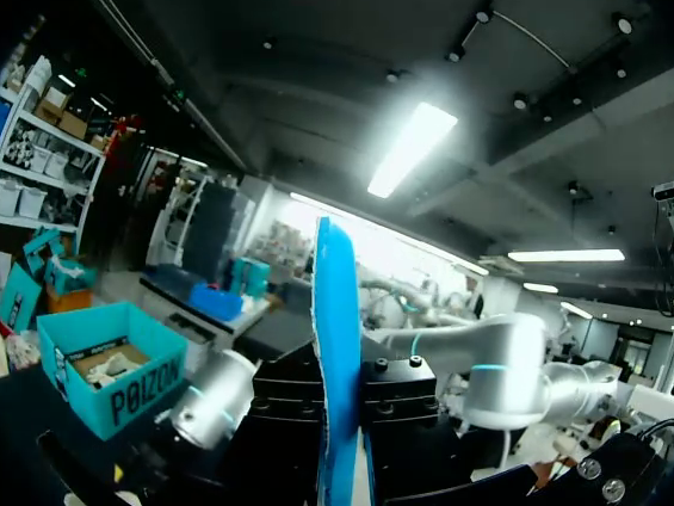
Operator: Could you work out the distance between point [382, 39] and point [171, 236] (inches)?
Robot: 167.7 in
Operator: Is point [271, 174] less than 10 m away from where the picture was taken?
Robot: Yes
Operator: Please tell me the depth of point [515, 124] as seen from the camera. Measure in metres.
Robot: 1.727 m
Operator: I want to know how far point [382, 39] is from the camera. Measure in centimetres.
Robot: 161.6 cm
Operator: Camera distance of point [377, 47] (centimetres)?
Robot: 172.4 cm
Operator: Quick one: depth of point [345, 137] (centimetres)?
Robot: 352.3 cm
